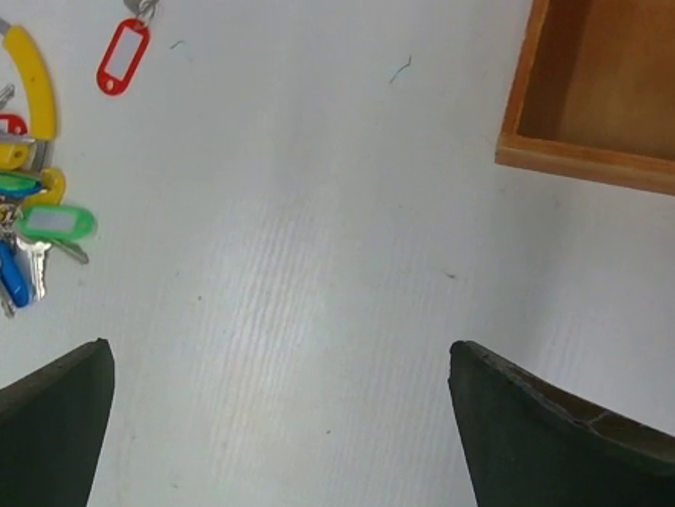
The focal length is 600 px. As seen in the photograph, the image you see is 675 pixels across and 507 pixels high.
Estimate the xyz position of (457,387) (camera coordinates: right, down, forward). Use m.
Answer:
(0.029, 0.033, 0.147)

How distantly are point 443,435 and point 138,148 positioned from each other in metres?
0.244

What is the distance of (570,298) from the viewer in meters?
0.303

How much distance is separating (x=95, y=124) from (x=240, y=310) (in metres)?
0.152

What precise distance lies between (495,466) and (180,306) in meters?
0.265

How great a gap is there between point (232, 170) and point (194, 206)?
0.105ft

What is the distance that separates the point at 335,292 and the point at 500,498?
0.218 metres

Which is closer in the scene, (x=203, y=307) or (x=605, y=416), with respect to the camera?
(x=605, y=416)

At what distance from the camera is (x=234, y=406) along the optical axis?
1.124 ft

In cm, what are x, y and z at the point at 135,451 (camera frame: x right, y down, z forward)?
(-12.7, 12.4, 35.8)

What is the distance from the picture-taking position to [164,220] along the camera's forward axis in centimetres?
35.6

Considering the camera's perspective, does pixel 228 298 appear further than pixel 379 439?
Yes

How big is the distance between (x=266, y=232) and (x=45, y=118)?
0.557 ft

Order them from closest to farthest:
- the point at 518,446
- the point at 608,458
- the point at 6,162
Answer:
the point at 608,458
the point at 518,446
the point at 6,162

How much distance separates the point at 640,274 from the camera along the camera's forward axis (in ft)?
0.970

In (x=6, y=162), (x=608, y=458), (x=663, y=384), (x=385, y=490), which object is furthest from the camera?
(x=6, y=162)

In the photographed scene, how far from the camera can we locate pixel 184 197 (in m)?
0.353

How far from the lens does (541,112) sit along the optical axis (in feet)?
0.978

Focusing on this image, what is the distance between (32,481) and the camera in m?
0.096

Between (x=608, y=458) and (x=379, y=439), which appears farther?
(x=379, y=439)

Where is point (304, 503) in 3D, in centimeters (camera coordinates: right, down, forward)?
(-1.9, 14.2, 33.1)

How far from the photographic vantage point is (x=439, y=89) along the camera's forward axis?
32.0 cm

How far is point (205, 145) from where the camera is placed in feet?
1.150
